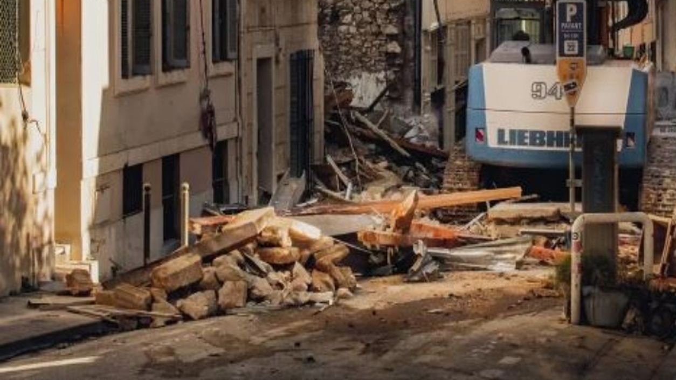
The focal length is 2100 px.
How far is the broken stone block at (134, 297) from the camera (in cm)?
2007.8
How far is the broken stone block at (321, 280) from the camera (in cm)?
2214.1
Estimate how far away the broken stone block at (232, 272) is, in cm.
2121.9
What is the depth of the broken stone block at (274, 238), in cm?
2225.0
